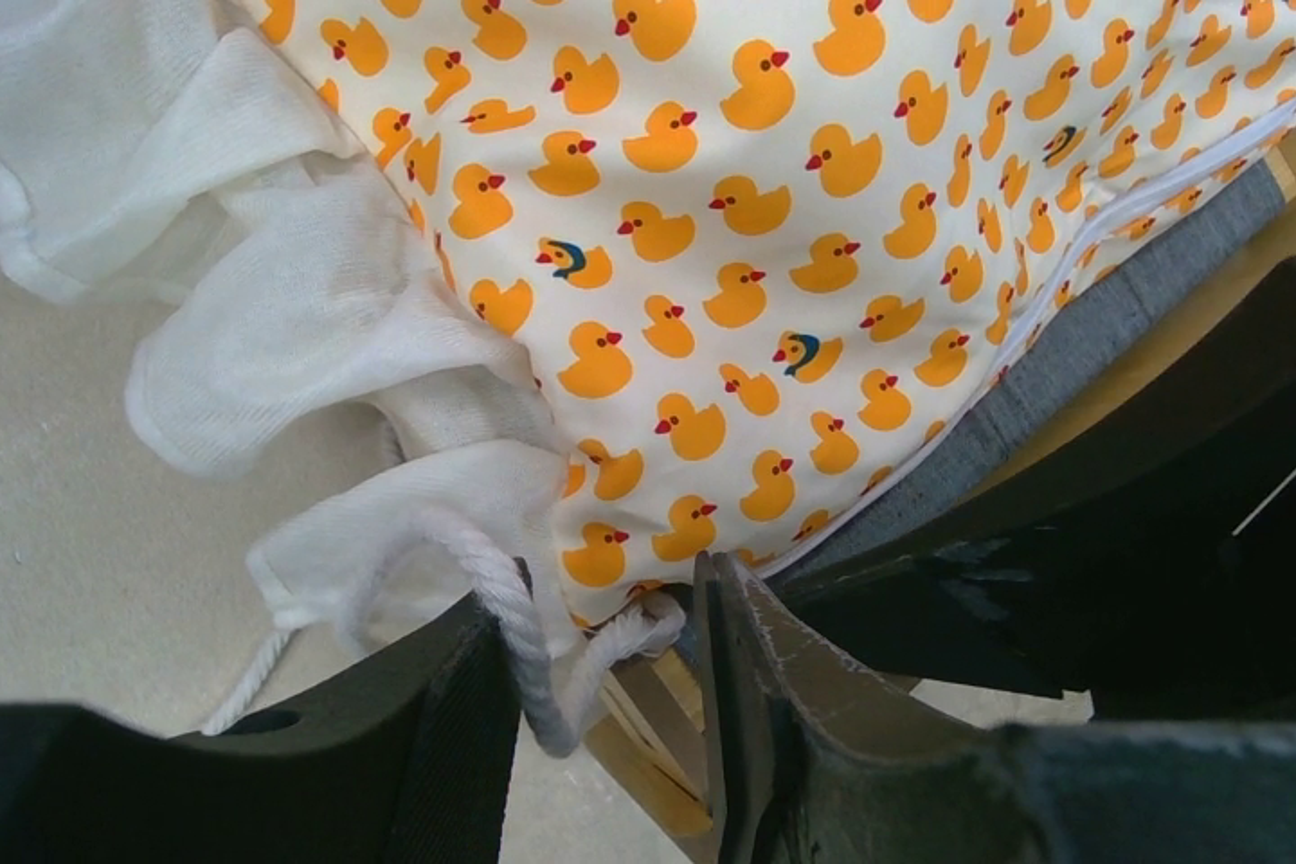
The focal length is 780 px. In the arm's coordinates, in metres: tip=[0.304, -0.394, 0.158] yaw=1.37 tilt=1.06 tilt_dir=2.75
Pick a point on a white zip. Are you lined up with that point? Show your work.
White zip: pixel (1145, 198)
Spot straight below the gripper: (592, 567)
Error right in the picture: about 0.189 m
Error up in the picture: about 0.123 m
Picture right, in the arm's axes = (cos(yaw), sin(yaw)) = (cos(1.37), sin(1.37)) = (0.199, 0.980)
Picture up, in the arm's axes = (-sin(yaw), cos(yaw)) = (-0.980, 0.199)
Move = error right * picture right + error up * picture up = 0.189 * (0.199, 0.980) + 0.123 * (-0.980, 0.199) = (-0.083, 0.210) m
New position = tip + move = (0.304, -0.394) + (-0.083, 0.210) = (0.221, -0.184) m
Length of the move = sqrt((-0.083)^2 + 0.210^2) = 0.226 m
Lined up (within 0.02 m)? 0.226 >= 0.02, so no
